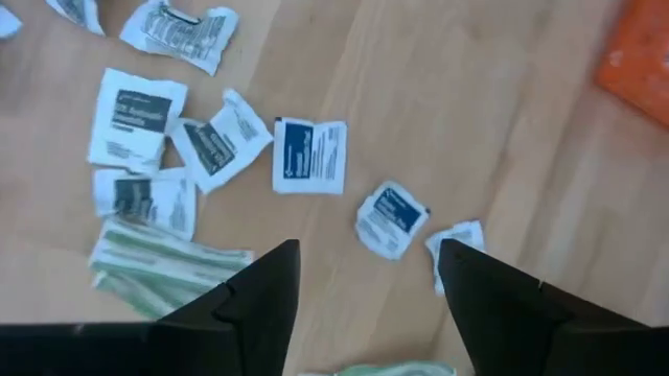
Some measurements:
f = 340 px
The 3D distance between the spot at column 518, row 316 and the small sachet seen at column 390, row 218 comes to seven inches.
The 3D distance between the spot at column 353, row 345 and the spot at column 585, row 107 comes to ten inches.
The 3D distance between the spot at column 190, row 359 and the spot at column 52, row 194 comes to eight inches.
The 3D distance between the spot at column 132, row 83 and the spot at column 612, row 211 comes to fifteen inches.
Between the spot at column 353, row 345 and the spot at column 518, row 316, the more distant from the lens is the spot at column 353, row 345.
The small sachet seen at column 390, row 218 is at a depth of nine inches.
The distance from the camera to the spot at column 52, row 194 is eight inches.
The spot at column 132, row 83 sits eight inches from the camera.
